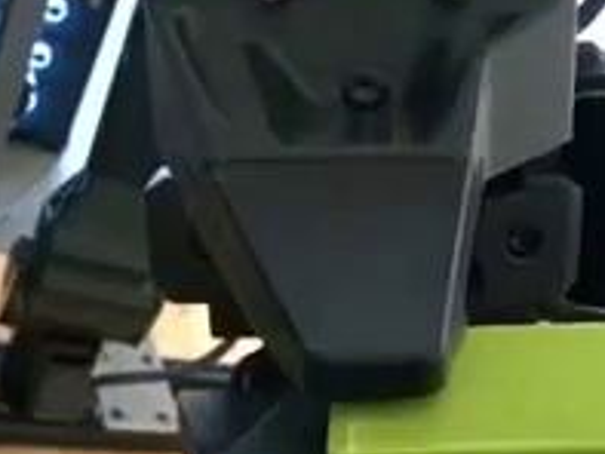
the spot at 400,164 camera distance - 102 millimeters
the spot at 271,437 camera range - 89 millimeters
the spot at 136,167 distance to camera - 555 millimeters
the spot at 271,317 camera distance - 89 millimeters
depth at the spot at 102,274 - 567 millimeters
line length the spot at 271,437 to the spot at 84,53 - 2197 millimeters
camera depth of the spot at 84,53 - 2205 millimeters
